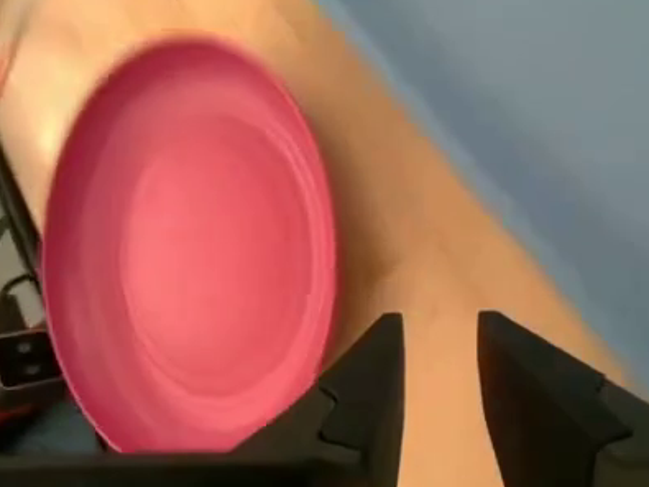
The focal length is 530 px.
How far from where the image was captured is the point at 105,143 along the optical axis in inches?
15.25

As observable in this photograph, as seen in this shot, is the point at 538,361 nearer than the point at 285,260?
Yes

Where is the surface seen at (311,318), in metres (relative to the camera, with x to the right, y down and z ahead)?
(-0.006, 0.039, 0.283)

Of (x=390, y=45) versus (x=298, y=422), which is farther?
(x=390, y=45)

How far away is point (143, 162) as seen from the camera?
0.38 meters

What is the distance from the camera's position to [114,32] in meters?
0.42

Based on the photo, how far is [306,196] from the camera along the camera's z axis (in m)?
0.29

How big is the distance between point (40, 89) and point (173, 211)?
213mm

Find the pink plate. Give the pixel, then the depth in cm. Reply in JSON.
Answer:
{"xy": [184, 315], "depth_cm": 34.8}

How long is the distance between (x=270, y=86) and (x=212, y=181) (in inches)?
2.96

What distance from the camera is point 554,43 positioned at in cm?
21.3

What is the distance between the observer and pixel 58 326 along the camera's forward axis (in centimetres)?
37.0

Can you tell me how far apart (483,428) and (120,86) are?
30.5 cm

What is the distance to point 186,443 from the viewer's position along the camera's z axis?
1.060 ft

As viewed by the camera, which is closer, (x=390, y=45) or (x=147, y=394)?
(x=390, y=45)

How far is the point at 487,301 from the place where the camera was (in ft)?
0.75

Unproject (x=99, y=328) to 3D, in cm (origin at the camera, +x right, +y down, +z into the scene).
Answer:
(-14.8, 5.7, 37.7)

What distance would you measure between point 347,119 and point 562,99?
112 millimetres
